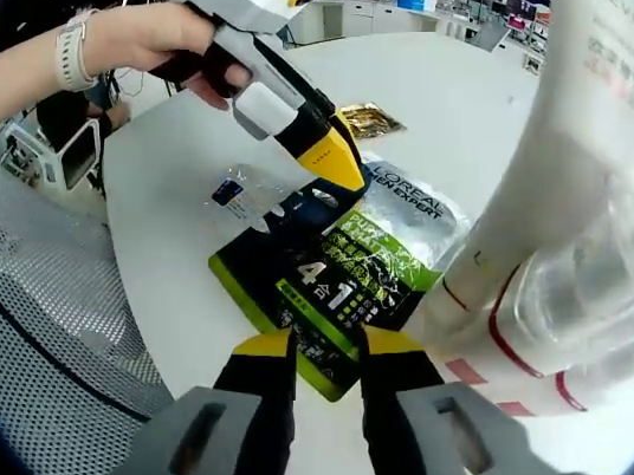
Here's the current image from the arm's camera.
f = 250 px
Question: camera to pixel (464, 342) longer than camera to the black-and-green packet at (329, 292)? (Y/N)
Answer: N

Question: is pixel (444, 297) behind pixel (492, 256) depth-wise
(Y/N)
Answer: Y

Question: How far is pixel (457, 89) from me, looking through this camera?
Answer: The camera's distance to pixel (457, 89) comes out to 30.0 centimetres.

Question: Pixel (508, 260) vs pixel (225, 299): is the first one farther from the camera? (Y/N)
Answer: N

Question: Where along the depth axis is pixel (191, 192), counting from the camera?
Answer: The distance between the lens and pixel (191, 192) is 19.0 centimetres.

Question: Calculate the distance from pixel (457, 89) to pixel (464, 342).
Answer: Pixel (457, 89) and pixel (464, 342) are 39.9 centimetres apart.

